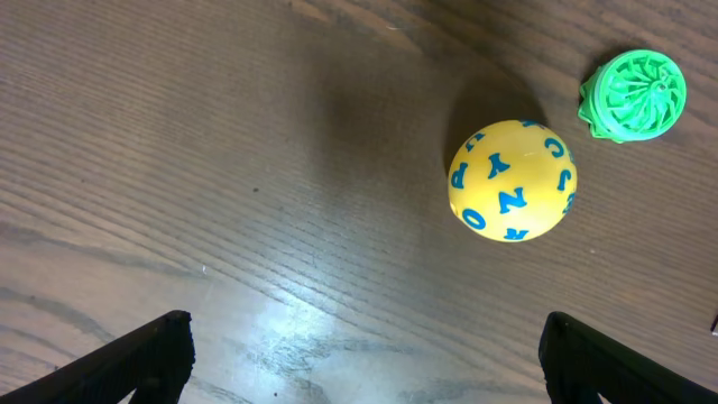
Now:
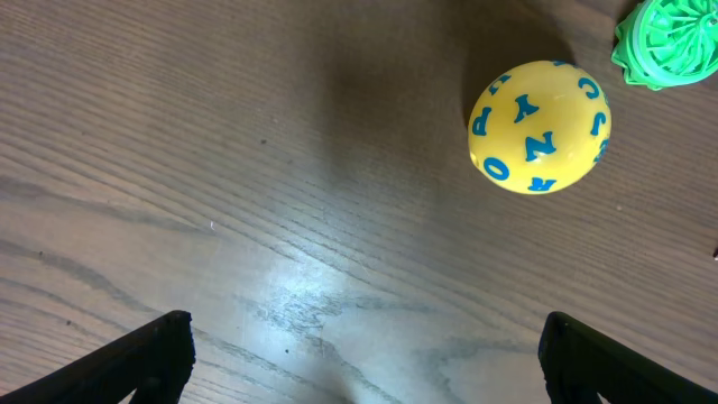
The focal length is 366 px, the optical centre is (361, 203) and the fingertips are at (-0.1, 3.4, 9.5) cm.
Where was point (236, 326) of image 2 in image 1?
[225, 369]
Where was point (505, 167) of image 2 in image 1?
[481, 218]
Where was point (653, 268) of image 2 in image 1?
[627, 309]
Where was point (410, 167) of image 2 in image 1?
[395, 214]
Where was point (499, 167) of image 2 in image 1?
[476, 218]
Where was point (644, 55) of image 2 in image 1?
[605, 114]
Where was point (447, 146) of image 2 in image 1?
[429, 194]
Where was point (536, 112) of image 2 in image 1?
[507, 170]
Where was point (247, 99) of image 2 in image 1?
[241, 150]
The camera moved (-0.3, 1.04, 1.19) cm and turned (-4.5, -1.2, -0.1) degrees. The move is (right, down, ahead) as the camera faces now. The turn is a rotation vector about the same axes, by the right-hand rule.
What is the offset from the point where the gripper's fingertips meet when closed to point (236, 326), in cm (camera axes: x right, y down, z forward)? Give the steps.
Same point in image 1: (225, 369)
Lens distortion: small
Corrected for the turn = (225, 369) rotated by (4.5, 1.2, 0.1) degrees = (238, 334)
Shift in y = 334 - 326 = 8 px, too small to triangulate
Depth by eye ≈ 23.9 cm
Right of the camera ≈ -8.3 cm
Down from the camera ≈ 8.1 cm
Offset = (right, down, depth) - fingertips = (-8.3, 8.1, 23.9) - (-0.1, 3.4, 9.5) = (-8.2, 4.7, 14.4) cm
Between the fingers? no
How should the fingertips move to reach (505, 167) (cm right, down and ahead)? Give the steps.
Same point in image 1: (481, 218)
Lens distortion: small
Corrected for the turn = (481, 218) rotated by (4.5, 1.2, 0.1) degrees = (490, 189)
Shift in y = 189 - 167 = 22 px
Pixels from centre = 189 - 203 = -14 px
Depth = (focal length × move down - pixels from centre × move ahead) / shift = (366 × 1.04 - (-14) × 1.19) / 22 = (380.64 - (-16.66)) / 22 = 397.3 / 22 = 18.1 cm
Right of the camera = (x - centre x) × depth / focal length = (505 - 361) × 18.1 / 366 = 7.1 cm
Down from the camera = (y - centre y) × depth / focal length = (167 - 203) × 18.1 / 366 = -1.8 cm
Offset = (right, down, depth) - fingertips = (7.1, -1.8, 18.1) - (-0.1, 3.4, 9.5) = (7.2, -5.2, 8.6) cm
Between the fingers? no
